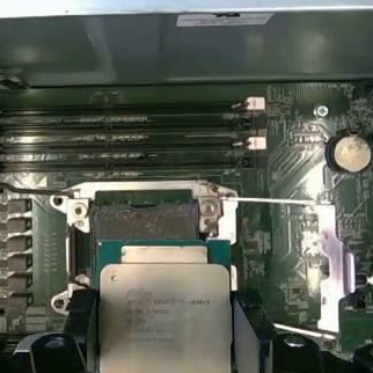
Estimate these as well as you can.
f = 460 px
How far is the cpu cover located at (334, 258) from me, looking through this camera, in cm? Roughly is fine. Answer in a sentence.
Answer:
Relative to the camera, the cpu cover located at (334, 258) sits at a depth of 20 cm.
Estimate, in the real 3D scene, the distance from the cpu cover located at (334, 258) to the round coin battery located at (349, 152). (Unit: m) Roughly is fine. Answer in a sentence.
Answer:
Going straight from the cpu cover located at (334, 258) to the round coin battery located at (349, 152) covers 0.07 m.
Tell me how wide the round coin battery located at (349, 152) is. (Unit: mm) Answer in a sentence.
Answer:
The real-world width of the round coin battery located at (349, 152) is close to 24 mm.
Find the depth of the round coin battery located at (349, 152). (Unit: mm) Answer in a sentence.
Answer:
The distance from the camera to the round coin battery located at (349, 152) is 247 mm.
